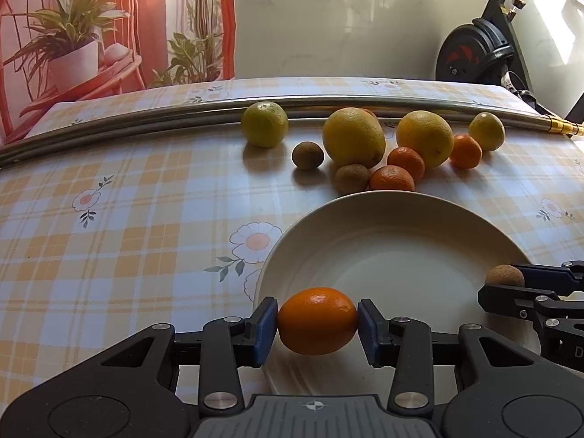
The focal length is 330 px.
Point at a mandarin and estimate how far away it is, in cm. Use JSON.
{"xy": [317, 320], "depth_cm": 13.5}
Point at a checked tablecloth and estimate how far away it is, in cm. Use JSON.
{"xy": [105, 239], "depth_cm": 22.0}
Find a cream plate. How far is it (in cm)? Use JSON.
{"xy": [304, 235], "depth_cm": 20.9}
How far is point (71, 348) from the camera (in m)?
0.156
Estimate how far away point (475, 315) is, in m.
0.195
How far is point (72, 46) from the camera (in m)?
0.453
